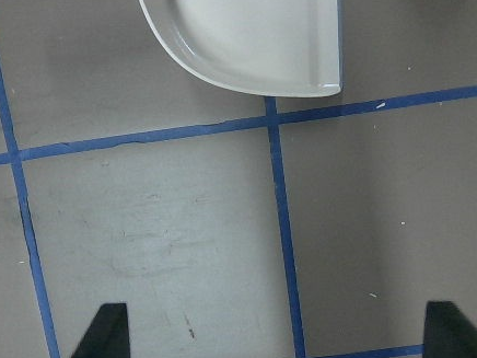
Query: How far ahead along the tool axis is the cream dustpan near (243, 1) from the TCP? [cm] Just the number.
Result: 31.6
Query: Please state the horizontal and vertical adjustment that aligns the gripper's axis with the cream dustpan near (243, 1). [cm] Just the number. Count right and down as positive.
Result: -1.7, -13.5
